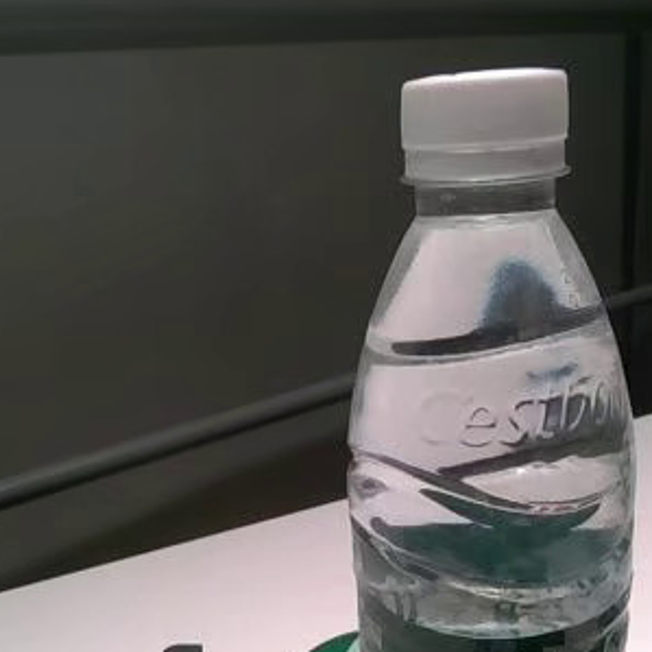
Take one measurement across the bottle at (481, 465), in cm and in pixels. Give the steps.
Real size ≈ 6.2 cm
Endpoints: (349, 465), (633, 465)
Size in pixels = 633 - 349 = 284 px
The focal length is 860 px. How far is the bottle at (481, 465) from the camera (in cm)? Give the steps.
Distance from the camera = focal length × real size / size in pixels = 860 × 6.2 / 284 = 18.8 cm
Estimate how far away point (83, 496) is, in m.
0.96
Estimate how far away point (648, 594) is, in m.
0.39
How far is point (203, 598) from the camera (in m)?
0.42
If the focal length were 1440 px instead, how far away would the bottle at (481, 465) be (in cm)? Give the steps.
Distance from the camera = focal length × real size / size in pixels = 1440 × 6.2 / 284 = 31.4 cm
